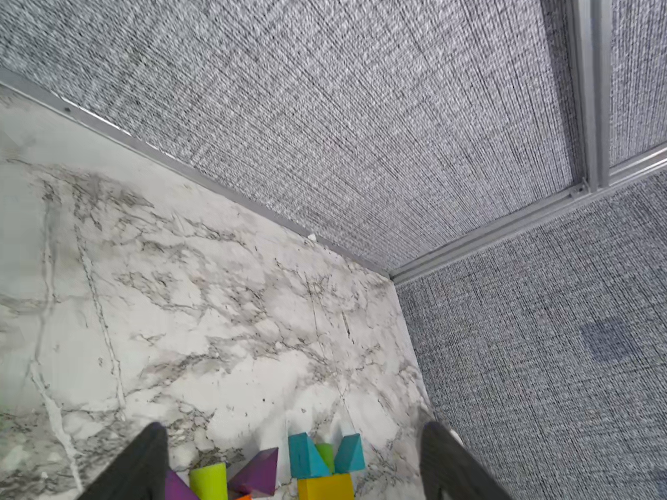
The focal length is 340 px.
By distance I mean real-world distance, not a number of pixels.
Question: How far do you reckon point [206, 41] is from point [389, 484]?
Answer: 61.6 cm

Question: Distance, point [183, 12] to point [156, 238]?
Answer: 21.6 cm

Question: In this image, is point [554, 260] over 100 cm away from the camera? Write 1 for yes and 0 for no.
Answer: 0

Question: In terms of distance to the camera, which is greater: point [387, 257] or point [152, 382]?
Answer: point [387, 257]

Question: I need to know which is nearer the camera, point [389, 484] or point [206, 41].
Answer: point [206, 41]

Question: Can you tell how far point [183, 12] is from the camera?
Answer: 31.4 cm

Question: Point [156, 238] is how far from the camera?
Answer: 34.5 cm

